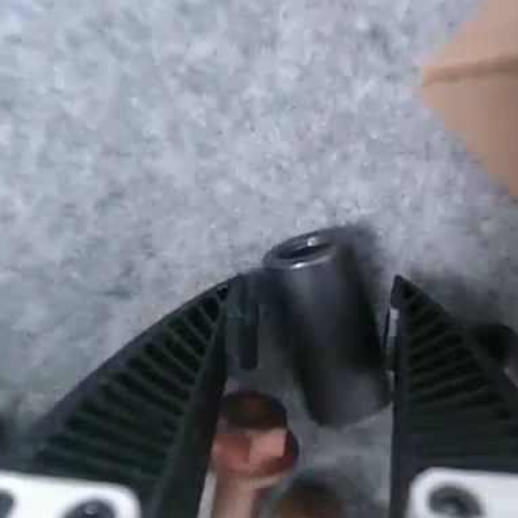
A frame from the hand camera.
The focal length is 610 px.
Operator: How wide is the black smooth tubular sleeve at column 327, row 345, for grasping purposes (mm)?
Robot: 18
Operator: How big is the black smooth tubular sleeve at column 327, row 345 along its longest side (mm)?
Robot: 37
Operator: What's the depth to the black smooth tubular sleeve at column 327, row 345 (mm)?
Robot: 113
